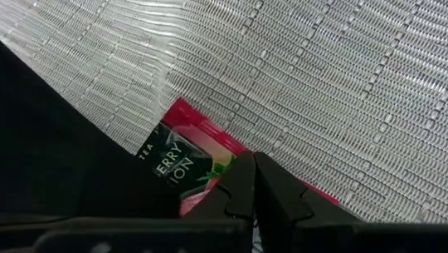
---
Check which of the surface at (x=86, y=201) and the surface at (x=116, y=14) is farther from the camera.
surface at (x=116, y=14)
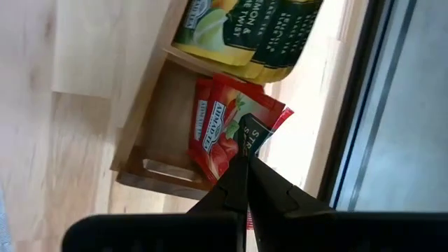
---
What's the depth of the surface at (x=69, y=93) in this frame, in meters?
0.165
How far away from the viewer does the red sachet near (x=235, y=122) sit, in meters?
0.129
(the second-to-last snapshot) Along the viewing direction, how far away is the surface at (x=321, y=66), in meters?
0.103
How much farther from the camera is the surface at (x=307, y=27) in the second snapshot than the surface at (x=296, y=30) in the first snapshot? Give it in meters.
0.025
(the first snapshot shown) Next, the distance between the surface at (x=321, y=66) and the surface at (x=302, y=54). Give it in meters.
0.009
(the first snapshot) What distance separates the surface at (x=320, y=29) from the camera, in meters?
0.105
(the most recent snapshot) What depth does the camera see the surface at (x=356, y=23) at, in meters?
0.252
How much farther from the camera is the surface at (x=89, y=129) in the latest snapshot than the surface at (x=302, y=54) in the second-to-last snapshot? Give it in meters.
0.069
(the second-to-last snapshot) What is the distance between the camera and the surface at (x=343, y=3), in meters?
0.104
